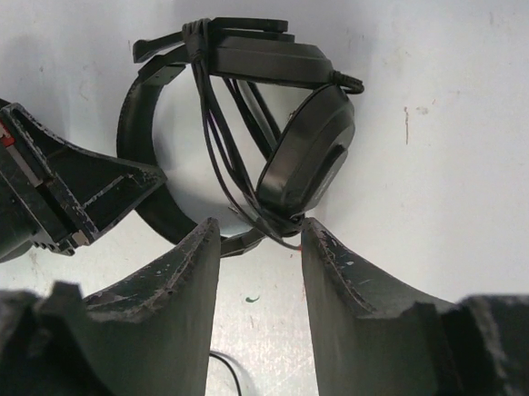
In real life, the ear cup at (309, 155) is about 7.4 centimetres long.
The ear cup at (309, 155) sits 20.3 centimetres from the camera.
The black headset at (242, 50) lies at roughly 21.2 centimetres from the camera.
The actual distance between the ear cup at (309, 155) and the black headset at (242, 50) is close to 6.8 centimetres.
